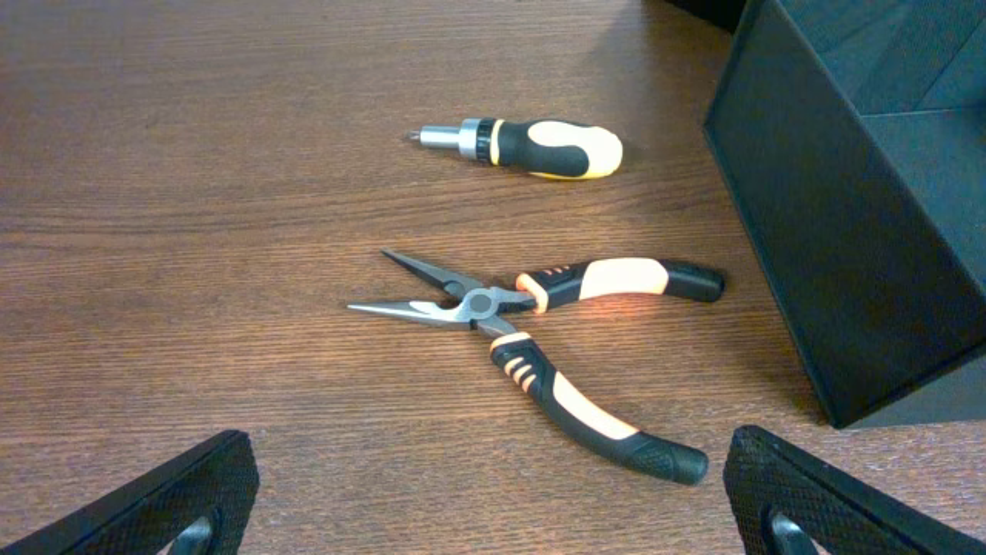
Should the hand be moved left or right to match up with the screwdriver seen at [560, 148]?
Should be right.
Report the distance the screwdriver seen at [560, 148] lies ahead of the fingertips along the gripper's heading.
The screwdriver seen at [560, 148] is 18.4 centimeters ahead.
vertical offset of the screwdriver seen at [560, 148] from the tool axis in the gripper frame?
Move the gripper 2.0 centimeters up.
